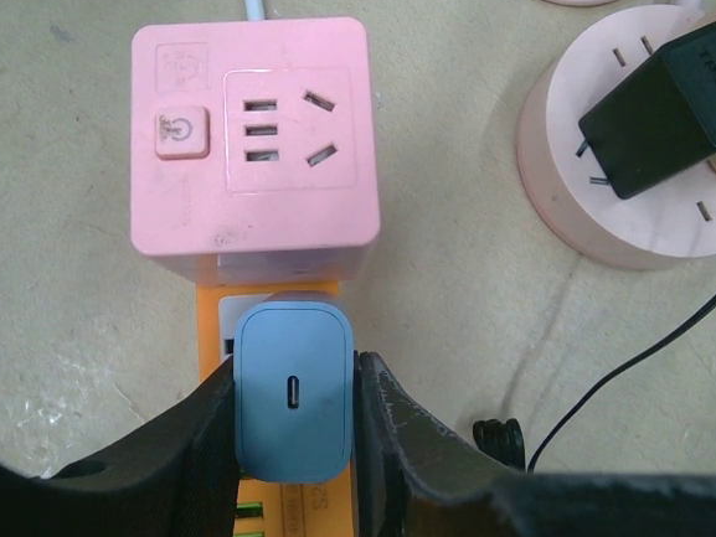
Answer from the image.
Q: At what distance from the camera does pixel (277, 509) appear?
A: Approximately 6.1 in
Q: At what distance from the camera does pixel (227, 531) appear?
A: Approximately 4.4 in
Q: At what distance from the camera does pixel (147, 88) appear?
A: Approximately 5.0 in
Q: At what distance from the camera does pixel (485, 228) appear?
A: Approximately 8.8 in
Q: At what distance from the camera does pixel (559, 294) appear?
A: Approximately 8.7 in
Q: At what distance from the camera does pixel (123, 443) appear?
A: Approximately 3.3 in
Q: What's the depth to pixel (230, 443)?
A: Approximately 4.5 in
